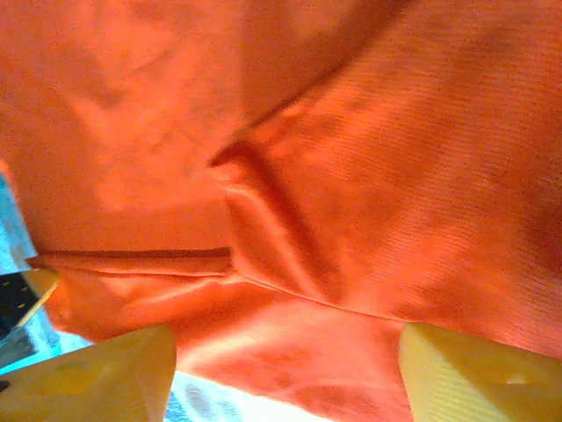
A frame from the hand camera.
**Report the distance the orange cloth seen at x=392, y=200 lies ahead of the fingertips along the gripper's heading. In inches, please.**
I'd say 2.0 in.

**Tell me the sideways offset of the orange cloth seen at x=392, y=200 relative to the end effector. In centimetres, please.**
Estimate: 4.1 cm to the right.

